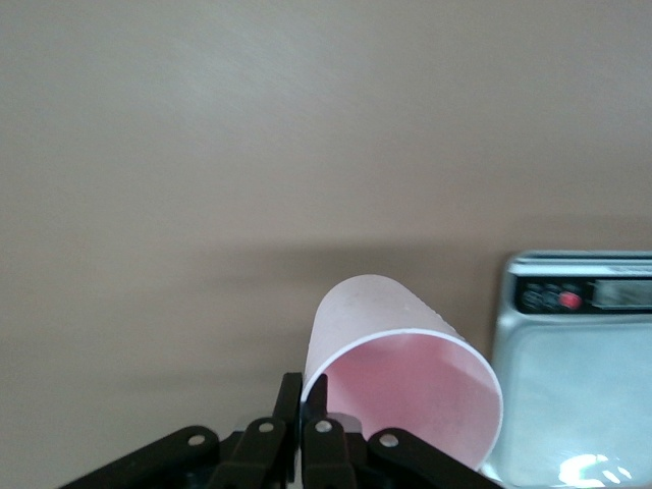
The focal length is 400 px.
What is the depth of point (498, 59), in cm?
28.3
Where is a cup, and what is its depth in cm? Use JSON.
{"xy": [401, 371], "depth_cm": 20.3}
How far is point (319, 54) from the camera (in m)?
0.274
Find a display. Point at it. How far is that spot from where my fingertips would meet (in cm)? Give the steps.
Where the fingertips would meet: at (304, 398), depth: about 16.4 cm
Display: at (612, 294), depth: about 30.5 cm
Ahead = object depth - fingertip depth = 30.5 - 16.4 = 14.1 cm
Right of the fingertips: about 23.2 cm
Down from the fingertips: about -2.6 cm
Straight-line distance = sqrt(ahead^2 + right^2 + down^2) = sqrt(14.1^2 + 23.2^2 + (-2.6)^2) = 27.3 cm
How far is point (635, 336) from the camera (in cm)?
30.2
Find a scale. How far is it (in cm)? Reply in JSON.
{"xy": [572, 362], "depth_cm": 30.1}
